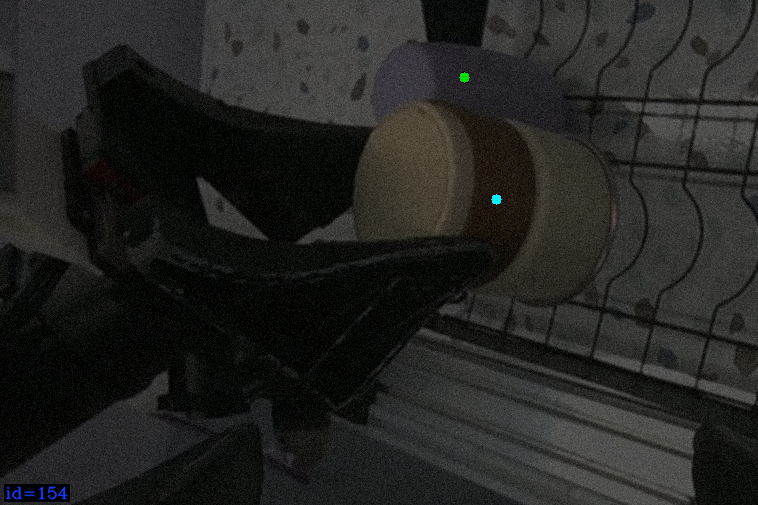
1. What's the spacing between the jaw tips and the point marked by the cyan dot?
I estimate 135 mm.
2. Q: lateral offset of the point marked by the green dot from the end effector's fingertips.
It comes to 9 mm left.
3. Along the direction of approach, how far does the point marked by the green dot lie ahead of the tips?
Approximately 299 mm.
